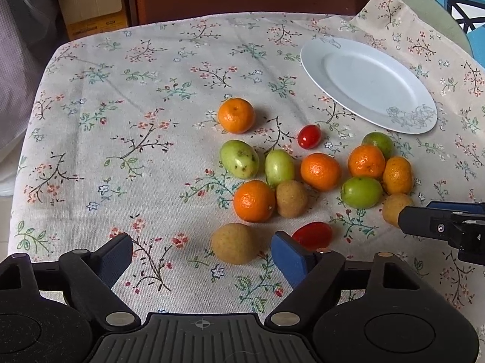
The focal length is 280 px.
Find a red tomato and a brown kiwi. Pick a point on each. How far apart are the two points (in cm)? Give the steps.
Red tomato: at (313, 235), depth ~ 17.6 cm
Brown kiwi: at (234, 243), depth ~ 16.5 cm
Offset across the image ~ 5.6 cm
Depth offset = 17.6 - 16.5 = 1.1 cm
Distance = sqrt(offset across the image**2 + depth offset**2) = sqrt(5.6**2 + 1.1**2) = 5.7 cm
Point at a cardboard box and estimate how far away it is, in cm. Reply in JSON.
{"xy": [94, 3], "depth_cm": 44.5}
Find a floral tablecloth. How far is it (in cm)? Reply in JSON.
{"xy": [128, 135], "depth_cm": 25.2}
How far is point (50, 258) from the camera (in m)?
0.170
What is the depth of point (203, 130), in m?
0.259
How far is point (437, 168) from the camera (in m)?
0.232
